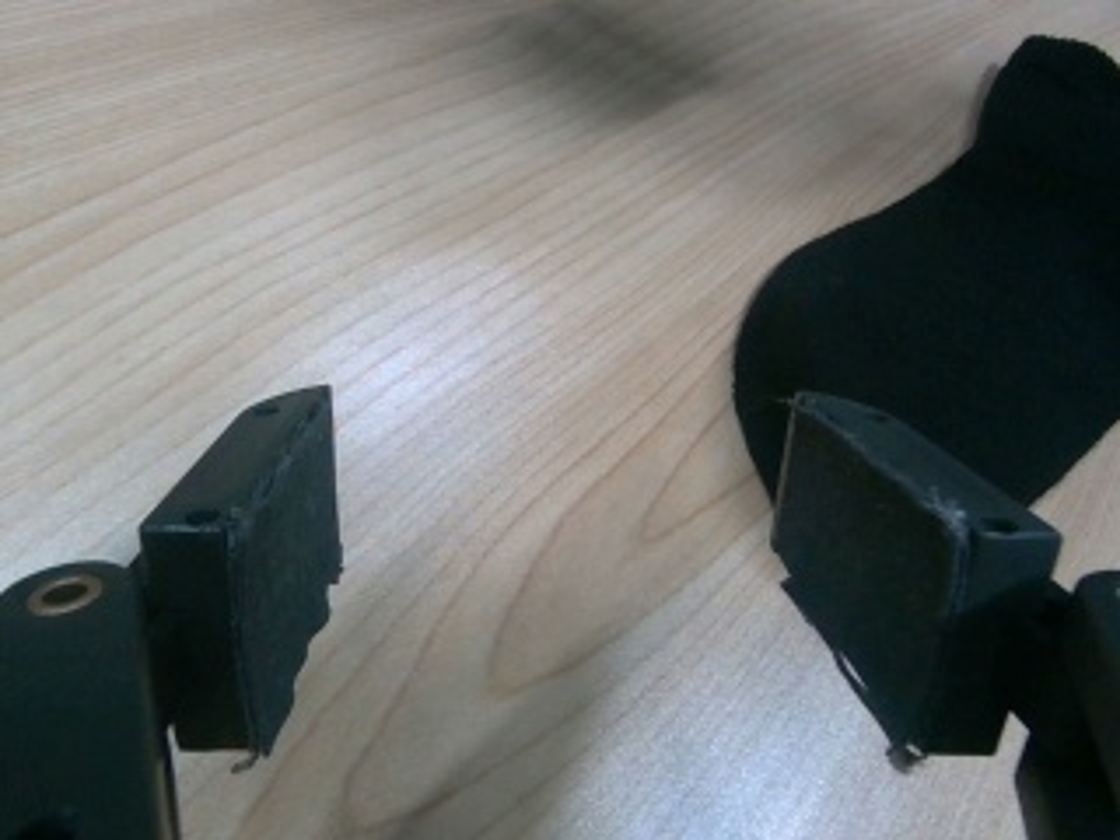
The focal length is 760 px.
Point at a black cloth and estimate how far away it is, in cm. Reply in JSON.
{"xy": [1006, 306], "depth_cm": 19.6}
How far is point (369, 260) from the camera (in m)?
0.158
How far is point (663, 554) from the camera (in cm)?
13.5
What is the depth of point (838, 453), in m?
0.087
